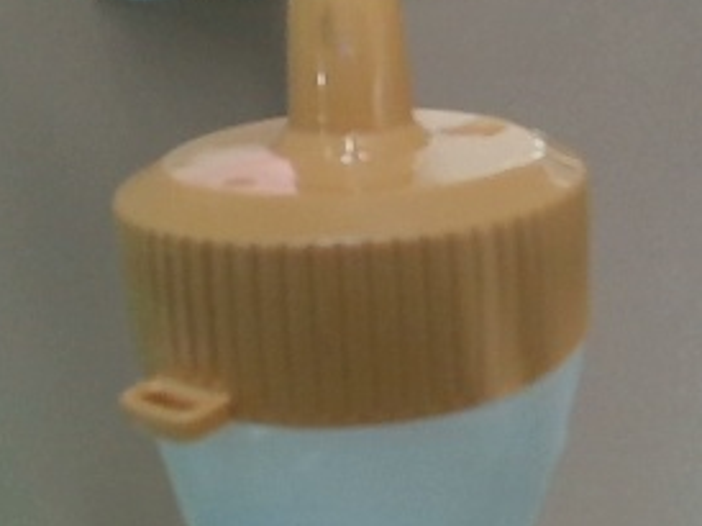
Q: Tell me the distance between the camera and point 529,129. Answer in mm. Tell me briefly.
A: Close to 294 mm.
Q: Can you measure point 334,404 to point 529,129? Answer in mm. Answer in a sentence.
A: I get 212 mm.
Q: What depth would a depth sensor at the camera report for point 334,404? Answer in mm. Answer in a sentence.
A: Its depth is about 96 mm.
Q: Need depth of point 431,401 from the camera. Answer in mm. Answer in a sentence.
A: Point 431,401 sits about 97 mm away.
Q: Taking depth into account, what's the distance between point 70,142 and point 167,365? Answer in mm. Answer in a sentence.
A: They're about 239 mm apart.
